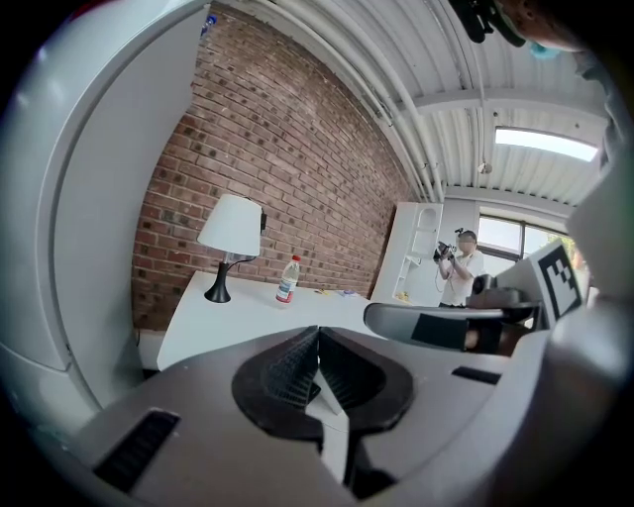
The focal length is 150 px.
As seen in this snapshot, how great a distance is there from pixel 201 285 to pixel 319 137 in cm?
116.3

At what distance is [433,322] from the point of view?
7.7 centimetres

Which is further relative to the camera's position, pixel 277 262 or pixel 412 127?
pixel 412 127

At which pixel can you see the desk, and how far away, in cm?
[248, 323], 41.7 cm

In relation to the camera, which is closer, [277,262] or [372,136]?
[277,262]

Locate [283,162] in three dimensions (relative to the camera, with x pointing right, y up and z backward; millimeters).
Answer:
(-200, 551, -819)

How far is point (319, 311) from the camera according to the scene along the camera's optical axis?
27.44 inches

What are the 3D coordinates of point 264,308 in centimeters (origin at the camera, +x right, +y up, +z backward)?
(-20.5, -21.9, -55.4)

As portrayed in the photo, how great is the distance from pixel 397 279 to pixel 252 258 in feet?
5.106

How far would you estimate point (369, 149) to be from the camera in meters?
1.294

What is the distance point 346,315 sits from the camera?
0.741 meters

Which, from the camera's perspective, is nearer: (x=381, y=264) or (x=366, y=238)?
(x=366, y=238)

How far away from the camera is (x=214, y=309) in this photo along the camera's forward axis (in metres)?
0.411

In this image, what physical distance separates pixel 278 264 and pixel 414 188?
8.795ft

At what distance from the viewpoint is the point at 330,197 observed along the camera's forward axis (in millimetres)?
1110

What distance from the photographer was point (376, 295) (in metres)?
1.742

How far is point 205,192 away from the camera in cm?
60.2

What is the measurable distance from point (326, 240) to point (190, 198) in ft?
3.043
